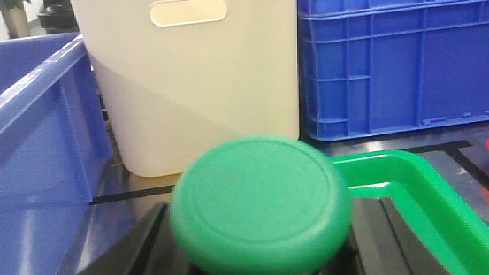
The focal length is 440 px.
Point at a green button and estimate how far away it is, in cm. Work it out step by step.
Position in the image: (258, 209)
Edges: (170, 210), (350, 210)
Span in pixels = 350 − 170 = 180 px
True span ≈ 3.5 cm
Depth = focal length × true span ÷ span in pixels = 440 × 3.5 ÷ 180 = 8.6 cm
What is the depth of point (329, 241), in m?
0.080
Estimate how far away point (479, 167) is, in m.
0.484
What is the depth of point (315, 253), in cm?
7.8
